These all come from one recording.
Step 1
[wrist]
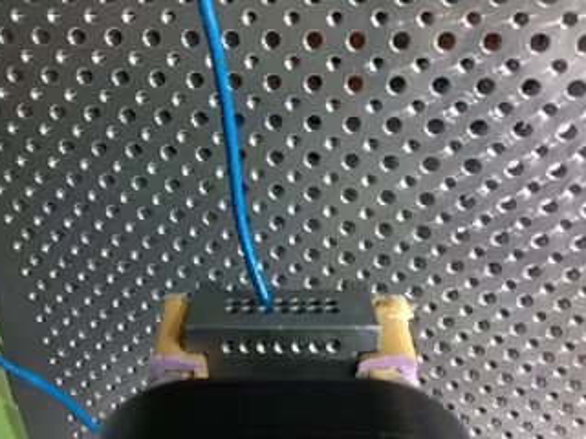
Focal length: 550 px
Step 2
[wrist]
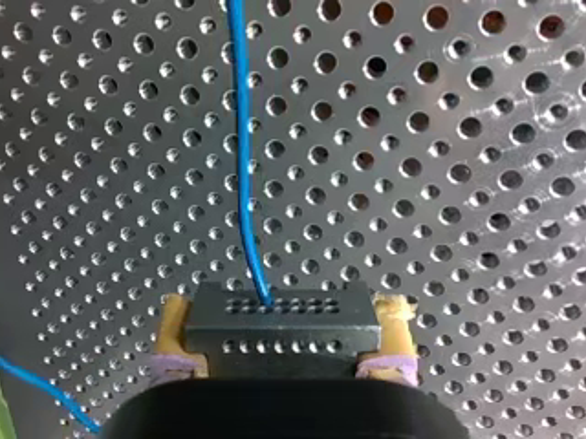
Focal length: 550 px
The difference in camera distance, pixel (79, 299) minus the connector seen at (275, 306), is 21.2 cm.
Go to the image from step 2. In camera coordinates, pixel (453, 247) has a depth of 25.4 cm.
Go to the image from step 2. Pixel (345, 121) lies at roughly 23.7 cm from the camera.
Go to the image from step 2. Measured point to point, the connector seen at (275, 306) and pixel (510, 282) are 17.6 cm apart.
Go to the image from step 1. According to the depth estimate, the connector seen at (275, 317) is 10.9 cm from the camera.
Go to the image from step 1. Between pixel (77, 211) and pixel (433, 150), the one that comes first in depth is pixel (433, 150).
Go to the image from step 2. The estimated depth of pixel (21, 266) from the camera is 32.3 cm.
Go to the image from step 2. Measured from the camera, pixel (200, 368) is 11.1 cm away.
